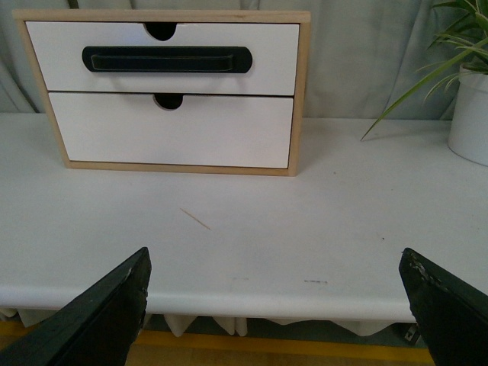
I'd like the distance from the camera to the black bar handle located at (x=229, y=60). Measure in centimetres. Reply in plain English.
From where the picture was taken, the black bar handle located at (x=229, y=60) is about 33.5 cm away.
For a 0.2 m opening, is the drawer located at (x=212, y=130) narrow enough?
Yes
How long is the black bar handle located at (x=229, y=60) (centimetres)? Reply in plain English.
The estimated length of the black bar handle located at (x=229, y=60) is 20.3 cm.
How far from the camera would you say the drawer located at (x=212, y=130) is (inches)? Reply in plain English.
The camera sees the drawer located at (x=212, y=130) at a depth of 16.0 in.
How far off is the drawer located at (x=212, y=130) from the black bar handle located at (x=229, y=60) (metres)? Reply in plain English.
Straight-line distance, the black bar handle located at (x=229, y=60) to the drawer located at (x=212, y=130): 0.099 m.
